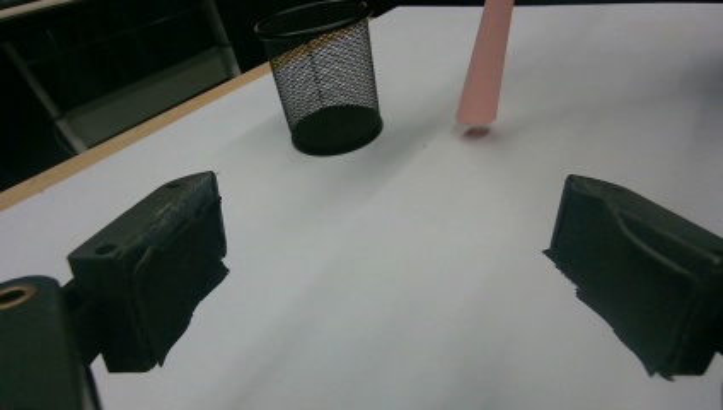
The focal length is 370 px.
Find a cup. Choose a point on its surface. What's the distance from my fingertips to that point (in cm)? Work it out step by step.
Where the fingertips would meet: pixel (395, 226), depth ≈ 11.2 cm
Cup: pixel (314, 35), depth ≈ 24.7 cm
Forward = object depth − fingertip depth = 24.7 − 11.2 = 13.5 cm
Right of the fingertips ≈ -4.1 cm
Down from the fingertips ≈ -12.0 cm
Straight-line distance = √(forward² + right² + down²) = √(13.5² + (-4.1)² + (-12.0)²) = 18.5 cm
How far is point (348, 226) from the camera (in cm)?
23.4
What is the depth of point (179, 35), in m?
1.672
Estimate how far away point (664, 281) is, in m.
0.064
